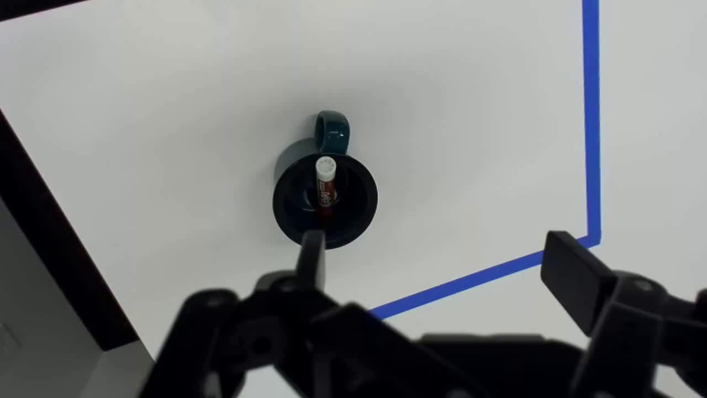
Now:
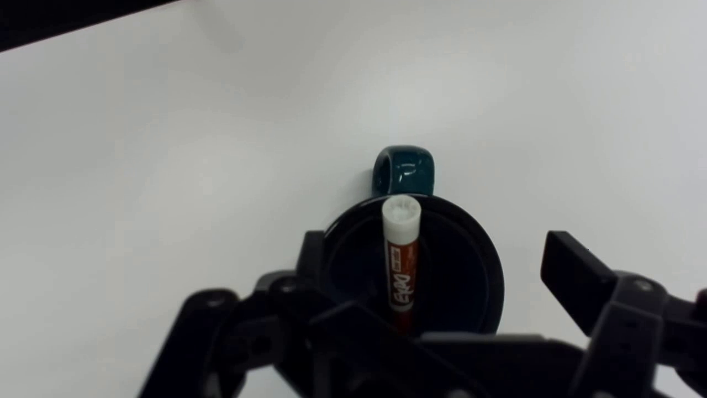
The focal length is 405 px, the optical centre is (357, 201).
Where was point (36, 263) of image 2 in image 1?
[93, 158]
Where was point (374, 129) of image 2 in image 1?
[317, 87]
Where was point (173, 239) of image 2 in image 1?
[181, 148]
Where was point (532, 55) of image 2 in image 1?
[430, 42]
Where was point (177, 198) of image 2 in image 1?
[183, 123]
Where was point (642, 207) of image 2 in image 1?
[480, 150]
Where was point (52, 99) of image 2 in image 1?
[91, 47]
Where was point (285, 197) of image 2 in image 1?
[254, 127]
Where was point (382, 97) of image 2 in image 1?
[324, 64]
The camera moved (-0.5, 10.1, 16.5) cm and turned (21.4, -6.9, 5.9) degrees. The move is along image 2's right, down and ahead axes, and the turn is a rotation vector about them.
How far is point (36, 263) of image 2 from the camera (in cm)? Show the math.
Match in image 1: (93, 158)
Lens distortion: small
Corrected for the turn = (93, 158) rotated by (-21.4, 6.9, -5.9) degrees = (154, 335)
Disparity in x = 154 - 36 = 118 px
Pixels from centre = 154 - 357 = -203 px
Depth = (focal length * move right - pixels from centre * move ahead) / disparity = (405 * (-0.5) - (-203) * 16.5) / 118 = (-202.5 - (-3349.5)) / 118 = 3147 / 118 = 26.7 cm
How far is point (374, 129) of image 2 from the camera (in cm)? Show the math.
Match in image 1: (317, 87)
Lens distortion: small
Corrected for the turn = (317, 87) rotated by (-21.4, 6.9, -5.9) degrees = (363, 243)
Disparity in y = 243 - 129 = 114 px
Pixels from centre = 243 - 201 = 42 px
Depth = (focal length * move down - pixels from centre * move ahead) / disparity = (405 * 10.1 - 42 * 16.5) / 114 = (4090.5 - 693) / 114 = 3397.5 / 114 = 29.8 cm
